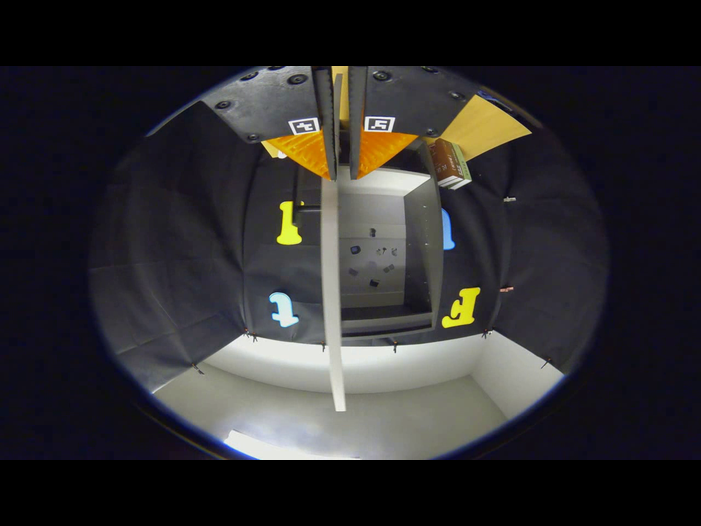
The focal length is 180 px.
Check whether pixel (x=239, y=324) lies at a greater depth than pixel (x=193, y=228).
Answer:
yep
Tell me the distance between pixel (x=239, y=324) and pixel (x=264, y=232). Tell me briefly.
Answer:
~31.7in
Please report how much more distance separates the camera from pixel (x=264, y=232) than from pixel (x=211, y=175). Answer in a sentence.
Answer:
It's 14.2in farther away.
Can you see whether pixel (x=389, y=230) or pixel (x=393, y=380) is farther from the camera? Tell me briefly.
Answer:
Pixel (x=393, y=380).
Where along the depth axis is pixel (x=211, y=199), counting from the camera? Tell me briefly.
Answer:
Close to 30.9in.
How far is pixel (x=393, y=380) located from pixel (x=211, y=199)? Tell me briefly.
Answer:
roughly 81.1in
